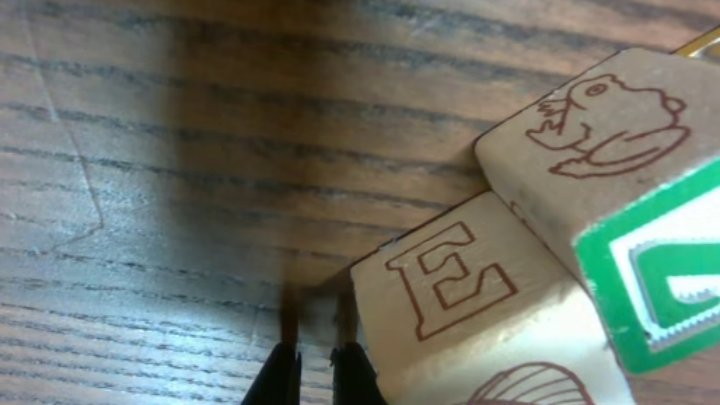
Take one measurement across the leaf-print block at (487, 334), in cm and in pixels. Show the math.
Actual size ~ 3.1 cm
Edge pixels: (378, 384), (584, 292)
Size in pixels = sqrt((584 - 378)**2 + (384 - 292)**2) = 226 px
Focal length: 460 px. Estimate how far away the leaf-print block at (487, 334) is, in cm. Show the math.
Depth = focal length * actual size / size in pixels = 460 * 3.1 / 226 = 6.3 cm
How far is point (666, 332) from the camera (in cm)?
6.3
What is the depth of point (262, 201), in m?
0.082
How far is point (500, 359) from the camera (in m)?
0.064
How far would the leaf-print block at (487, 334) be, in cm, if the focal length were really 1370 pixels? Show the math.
Depth = focal length * actual size / size in pixels = 1370 * 3.1 / 226 = 18.8 cm
